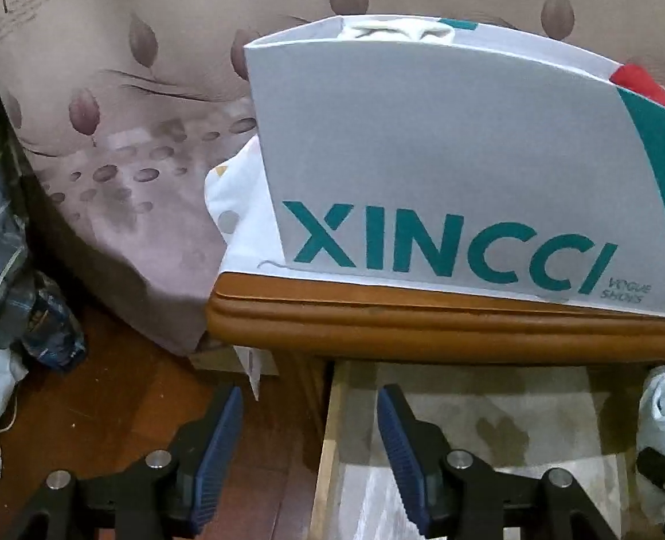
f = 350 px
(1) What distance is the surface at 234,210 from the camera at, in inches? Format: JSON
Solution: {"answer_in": 17.9}
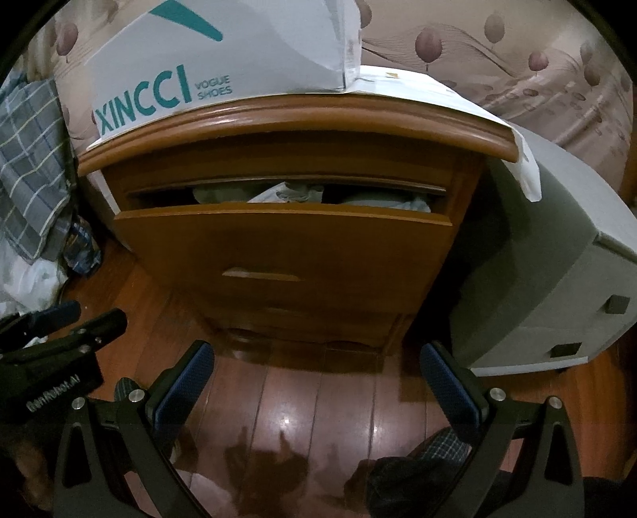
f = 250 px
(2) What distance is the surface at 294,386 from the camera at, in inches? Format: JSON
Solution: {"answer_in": 18.6}
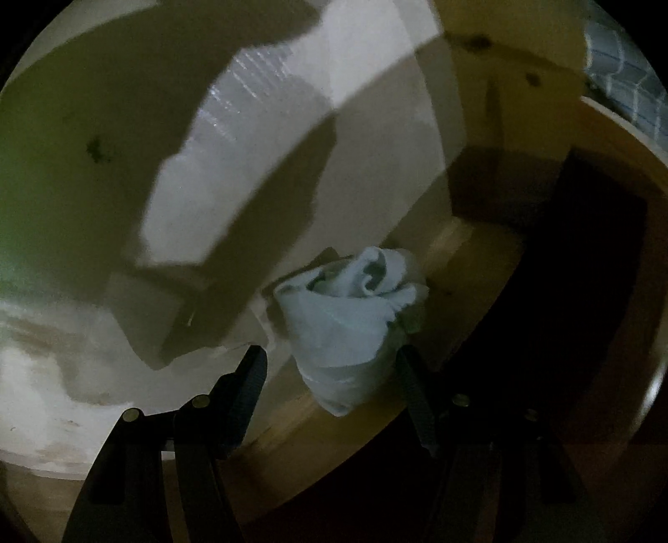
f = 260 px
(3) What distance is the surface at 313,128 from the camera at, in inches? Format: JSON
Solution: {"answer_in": 2.5}
